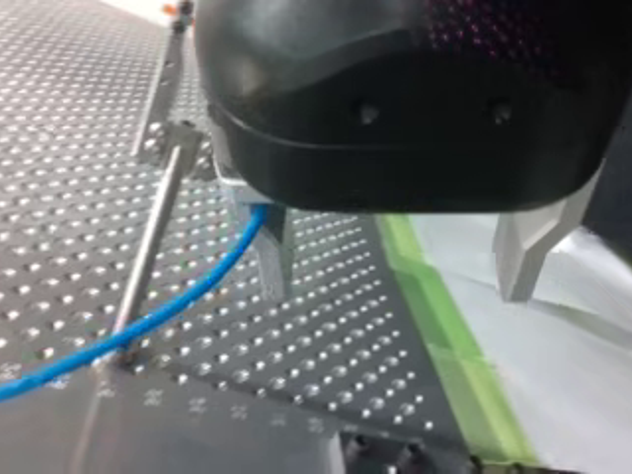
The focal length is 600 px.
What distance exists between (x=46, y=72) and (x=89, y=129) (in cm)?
10.0

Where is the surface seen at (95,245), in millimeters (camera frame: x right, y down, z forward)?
(-127, 5, 357)

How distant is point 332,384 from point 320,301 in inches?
3.07

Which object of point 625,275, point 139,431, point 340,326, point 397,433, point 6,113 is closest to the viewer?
point 139,431

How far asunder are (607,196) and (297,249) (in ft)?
1.754

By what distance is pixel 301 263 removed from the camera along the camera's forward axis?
0.432 m

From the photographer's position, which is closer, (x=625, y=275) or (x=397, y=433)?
(x=397, y=433)

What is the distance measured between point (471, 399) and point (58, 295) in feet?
0.808

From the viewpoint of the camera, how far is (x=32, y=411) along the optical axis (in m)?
0.248

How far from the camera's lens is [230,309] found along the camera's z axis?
1.164ft

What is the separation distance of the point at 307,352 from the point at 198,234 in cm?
12.0

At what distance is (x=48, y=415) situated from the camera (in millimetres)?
249

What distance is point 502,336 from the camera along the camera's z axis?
0.464 metres

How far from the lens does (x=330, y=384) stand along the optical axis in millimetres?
333

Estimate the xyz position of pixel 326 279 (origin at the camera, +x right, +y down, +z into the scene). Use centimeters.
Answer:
(0.8, 3.0, 42.8)

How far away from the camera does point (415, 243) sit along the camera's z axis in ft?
1.789

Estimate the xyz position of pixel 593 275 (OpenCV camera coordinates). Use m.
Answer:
(0.338, 0.047, 0.714)

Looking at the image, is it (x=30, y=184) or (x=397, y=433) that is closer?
(x=397, y=433)

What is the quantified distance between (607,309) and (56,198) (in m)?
0.536

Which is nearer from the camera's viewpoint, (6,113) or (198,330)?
(198,330)

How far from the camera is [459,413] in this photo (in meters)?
0.354

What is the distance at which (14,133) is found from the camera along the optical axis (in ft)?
1.410

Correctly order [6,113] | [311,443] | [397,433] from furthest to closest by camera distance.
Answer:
[6,113] > [397,433] > [311,443]
